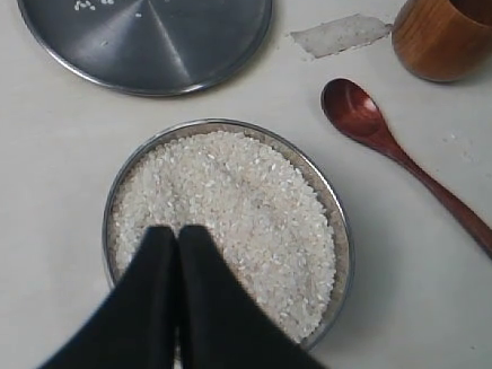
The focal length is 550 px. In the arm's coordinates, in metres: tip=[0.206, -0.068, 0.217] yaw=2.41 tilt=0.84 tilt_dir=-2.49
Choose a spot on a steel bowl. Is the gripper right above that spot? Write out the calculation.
Steel bowl: pixel (318, 182)
Going straight down, the gripper lands at: (91, 349)
Gap right in the image ≈ 0.122 m
Gap up in the image ≈ 0.088 m
Image right, in the arm's axes = (cos(yaw), sin(yaw)) = (cos(2.41), sin(2.41)) = (-0.744, 0.668)
Image up, in the arm's axes = (-sin(yaw), cos(yaw)) = (-0.668, -0.744)
Move = gap right * image right + gap up * image up = 0.122 * (-0.744, 0.668) + 0.088 * (-0.668, -0.744) = (-0.150, 0.016) m
Goal = tip + move = (0.206, -0.068) + (-0.150, 0.016) = (0.056, -0.052) m
Distance to move = sqrt((-0.150)^2 + 0.016^2) = 0.151 m
Lined up (within 0.02 m)? 0.151 >= 0.02, so no
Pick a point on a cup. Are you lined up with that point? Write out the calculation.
Cup: pixel (460, 15)
Going straight down, the gripper lands at: (91, 349)
Gap right in the image ≈ 0.238 m
Gap up in the image ≈ 0.215 m
Image right, in the arm's axes = (cos(yaw), sin(yaw)) = (cos(2.41), sin(2.41)) = (-0.744, 0.668)
Image up, in the arm's axes = (-sin(yaw), cos(yaw)) = (-0.668, -0.744)
Move = gap right * image right + gap up * image up = 0.238 * (-0.744, 0.668) + 0.215 * (-0.668, -0.744) = (-0.321, -0.001) m
Goal = tip + move = (0.206, -0.068) + (-0.321, -0.001) = (-0.115, -0.069) m
Distance to move = sqrt((-0.321)^2 + (-0.001)^2) = 0.321 m
Lined up (within 0.02 m)? 0.321 >= 0.02, so no
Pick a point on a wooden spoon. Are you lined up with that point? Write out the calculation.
Wooden spoon: pixel (350, 108)
Going straight down, the gripper lands at: (91, 349)
Gap right in the image ≈ 0.185 m
Gap up in the image ≈ 0.171 m
Image right, in the arm's axes = (cos(yaw), sin(yaw)) = (cos(2.41), sin(2.41)) = (-0.744, 0.668)
Image up, in the arm's axes = (-sin(yaw), cos(yaw)) = (-0.668, -0.744)
Move = gap right * image right + gap up * image up = 0.185 * (-0.744, 0.668) + 0.171 * (-0.668, -0.744) = (-0.252, -0.004) m
Goal = tip + move = (0.206, -0.068) + (-0.252, -0.004) = (-0.046, -0.072) m
Distance to move = sqrt((-0.252)^2 + (-0.004)^2) = 0.252 m
Lined up (within 0.02 m)? 0.252 >= 0.02, so no
